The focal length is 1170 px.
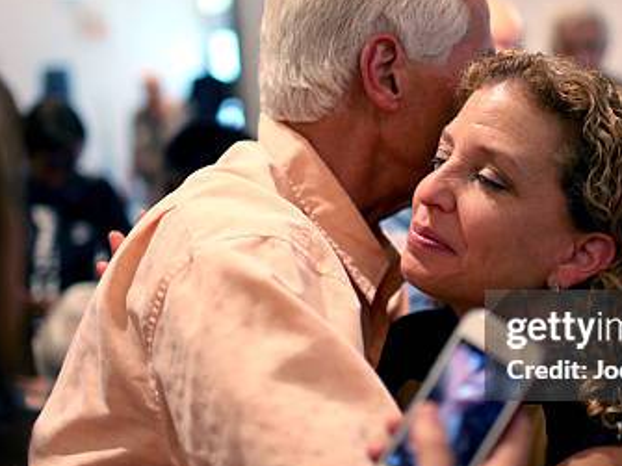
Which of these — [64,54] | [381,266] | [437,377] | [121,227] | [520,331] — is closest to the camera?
[437,377]

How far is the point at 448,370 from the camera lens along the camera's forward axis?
104 cm

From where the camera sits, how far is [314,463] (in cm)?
112

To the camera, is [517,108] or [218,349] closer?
[218,349]

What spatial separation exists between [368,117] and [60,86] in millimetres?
5707

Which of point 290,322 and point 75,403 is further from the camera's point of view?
point 75,403

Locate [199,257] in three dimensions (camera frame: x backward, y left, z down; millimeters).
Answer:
(-1264, 118, 26)

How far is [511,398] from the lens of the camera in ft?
3.42

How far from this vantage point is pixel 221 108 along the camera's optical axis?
4249 mm

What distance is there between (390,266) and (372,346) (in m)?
0.11

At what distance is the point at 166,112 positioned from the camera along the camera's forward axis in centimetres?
700

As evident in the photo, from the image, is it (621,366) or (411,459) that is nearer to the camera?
(411,459)

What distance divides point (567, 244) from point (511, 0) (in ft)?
12.2

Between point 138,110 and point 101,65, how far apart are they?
0.72m

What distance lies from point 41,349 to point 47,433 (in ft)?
5.40

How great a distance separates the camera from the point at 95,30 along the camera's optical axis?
7705mm

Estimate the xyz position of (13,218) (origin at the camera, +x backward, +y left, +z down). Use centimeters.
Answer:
(-85, 21, -1)

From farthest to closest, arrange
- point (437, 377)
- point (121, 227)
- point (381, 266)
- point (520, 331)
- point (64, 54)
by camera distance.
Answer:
point (64, 54) → point (121, 227) → point (381, 266) → point (520, 331) → point (437, 377)

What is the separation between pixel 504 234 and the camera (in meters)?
1.41

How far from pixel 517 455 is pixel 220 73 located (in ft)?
17.3

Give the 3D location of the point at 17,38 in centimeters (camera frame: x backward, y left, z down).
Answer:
(-718, 176, -117)

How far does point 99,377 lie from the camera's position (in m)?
1.39

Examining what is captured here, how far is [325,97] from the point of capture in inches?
63.2
